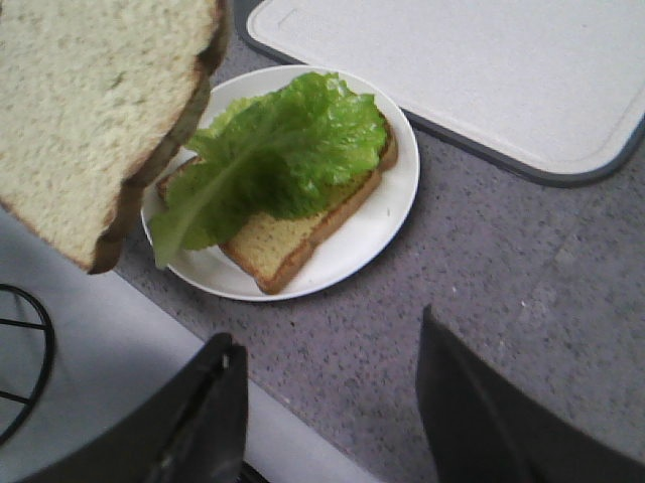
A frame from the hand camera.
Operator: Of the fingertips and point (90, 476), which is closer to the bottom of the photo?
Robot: point (90, 476)
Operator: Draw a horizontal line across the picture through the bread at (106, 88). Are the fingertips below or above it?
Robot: below
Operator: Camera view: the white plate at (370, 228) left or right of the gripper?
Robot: right
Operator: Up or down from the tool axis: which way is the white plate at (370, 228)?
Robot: down
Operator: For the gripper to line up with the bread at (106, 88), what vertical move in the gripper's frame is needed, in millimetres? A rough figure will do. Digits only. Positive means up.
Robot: 54
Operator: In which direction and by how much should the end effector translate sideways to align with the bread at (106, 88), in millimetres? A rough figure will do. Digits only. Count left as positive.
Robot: 86
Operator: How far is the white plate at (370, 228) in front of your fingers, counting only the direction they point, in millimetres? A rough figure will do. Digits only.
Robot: 190
